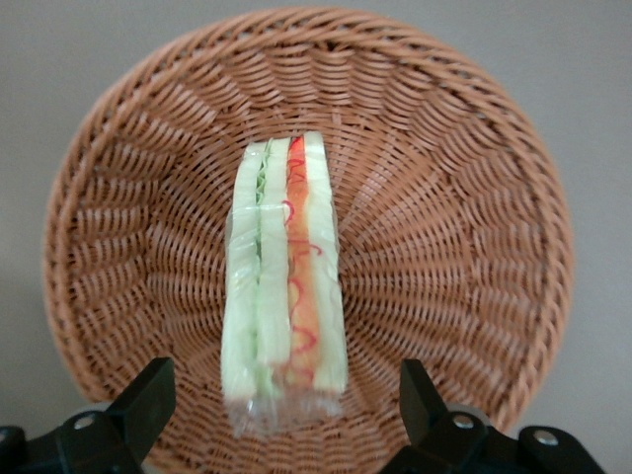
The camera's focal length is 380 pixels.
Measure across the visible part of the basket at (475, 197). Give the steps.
Actual size ≈ 28.3 cm
Edge pixels: (45, 240), (571, 240)
Size in the image = 571 - 45 = 526 px
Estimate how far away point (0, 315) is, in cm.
28.0
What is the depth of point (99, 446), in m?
0.093
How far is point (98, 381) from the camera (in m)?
0.227
